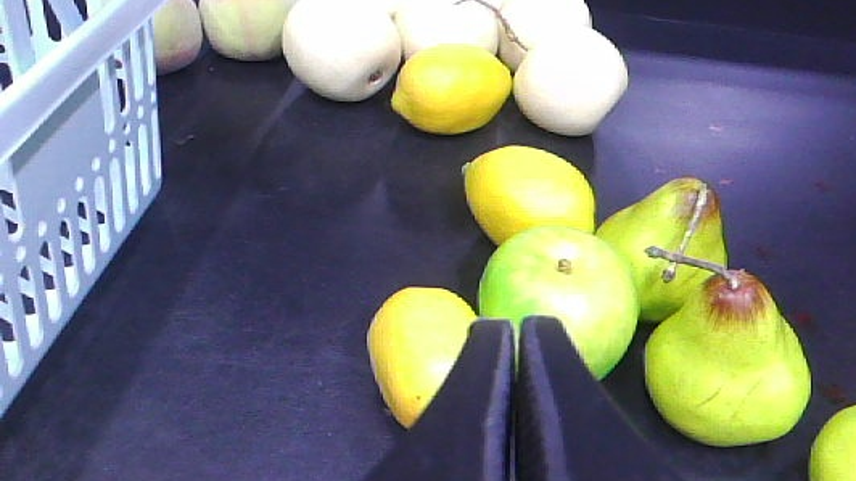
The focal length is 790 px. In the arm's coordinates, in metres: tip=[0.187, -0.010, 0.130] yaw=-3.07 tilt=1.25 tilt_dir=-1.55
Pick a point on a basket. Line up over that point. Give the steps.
Basket: at (81, 139)
Where the gripper would land: below the image
Offset right in the image ≈ -0.173 m
Offset up in the image ≈ 0.221 m
Image right, in the arm's axes = (cos(yaw), sin(yaw)) = (cos(-3.07), sin(-3.07)) = (-0.997, -0.072)
Image up, in the arm's axes = (-sin(yaw), cos(yaw)) = (0.072, -0.997)
Move = offset right × image right + offset up × image up = -0.173 × (-0.997, -0.072) + 0.221 × (0.072, -0.997) = (0.188, -0.208) m
New position = tip + move = (0.187, -0.010) + (0.188, -0.208) = (0.375, -0.218) m
Length of the move = √(0.188² + (-0.208)²) = 0.280 m
Lined up already (within 0.02 m)? 0.280 ≥ 0.02, so no
